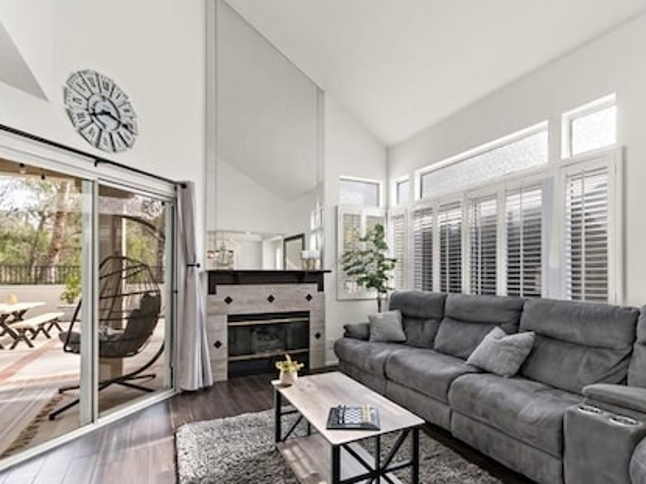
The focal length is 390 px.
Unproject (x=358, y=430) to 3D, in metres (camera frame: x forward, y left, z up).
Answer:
(1.82, -0.18, -0.91)

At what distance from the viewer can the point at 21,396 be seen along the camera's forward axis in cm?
285

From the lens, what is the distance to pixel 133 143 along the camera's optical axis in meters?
3.44

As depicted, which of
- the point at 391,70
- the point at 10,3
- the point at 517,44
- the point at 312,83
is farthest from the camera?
the point at 312,83

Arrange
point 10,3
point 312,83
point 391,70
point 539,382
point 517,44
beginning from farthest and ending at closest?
point 312,83, point 391,70, point 517,44, point 539,382, point 10,3

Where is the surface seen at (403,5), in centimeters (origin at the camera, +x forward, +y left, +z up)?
(340, -71, 201)

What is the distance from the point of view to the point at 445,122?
14.6ft

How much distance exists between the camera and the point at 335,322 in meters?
5.04

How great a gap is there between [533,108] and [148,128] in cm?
340

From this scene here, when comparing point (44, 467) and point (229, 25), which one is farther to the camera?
point (229, 25)

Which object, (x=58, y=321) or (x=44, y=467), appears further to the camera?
(x=58, y=321)

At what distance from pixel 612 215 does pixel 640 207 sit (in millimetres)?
178

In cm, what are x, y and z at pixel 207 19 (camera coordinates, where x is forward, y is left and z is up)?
(449, 124, 242)

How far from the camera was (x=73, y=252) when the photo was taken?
3.01 metres

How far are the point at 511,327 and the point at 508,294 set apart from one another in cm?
53

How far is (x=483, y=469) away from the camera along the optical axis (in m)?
2.24

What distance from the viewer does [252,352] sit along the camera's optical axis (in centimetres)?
449

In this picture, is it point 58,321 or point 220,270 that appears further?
point 220,270

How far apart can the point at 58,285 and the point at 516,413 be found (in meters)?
3.17

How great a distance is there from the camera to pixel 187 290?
12.9 feet

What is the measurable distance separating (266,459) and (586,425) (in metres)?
1.80

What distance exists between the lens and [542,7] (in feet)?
9.34

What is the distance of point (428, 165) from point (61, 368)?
4.12 m
